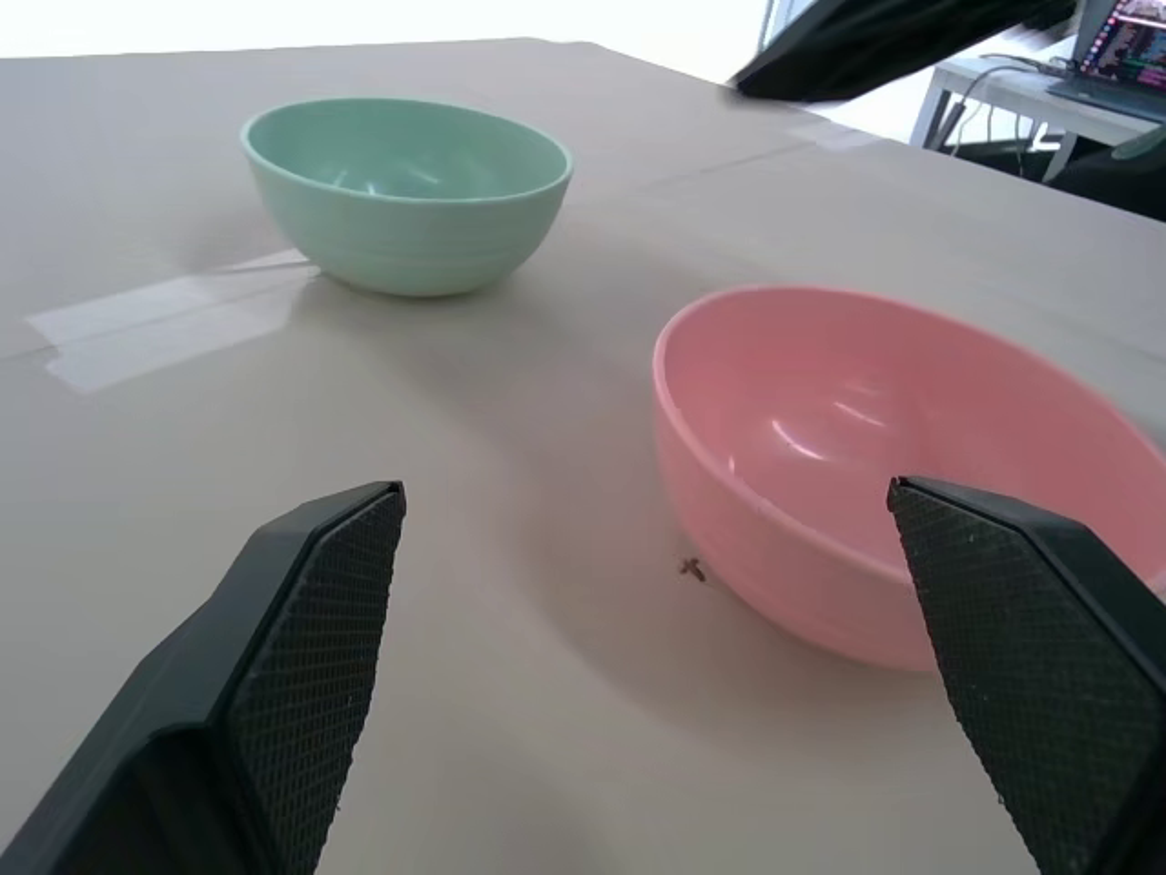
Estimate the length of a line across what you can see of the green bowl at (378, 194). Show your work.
Real span ≈ 11.2 cm
Edges: (257, 181), (556, 214)
Span in pixels = √((556 − 257)² + (214 − 181)²) = 301 px
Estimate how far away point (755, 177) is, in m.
0.524
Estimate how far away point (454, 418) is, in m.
0.252
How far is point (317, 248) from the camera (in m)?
0.274
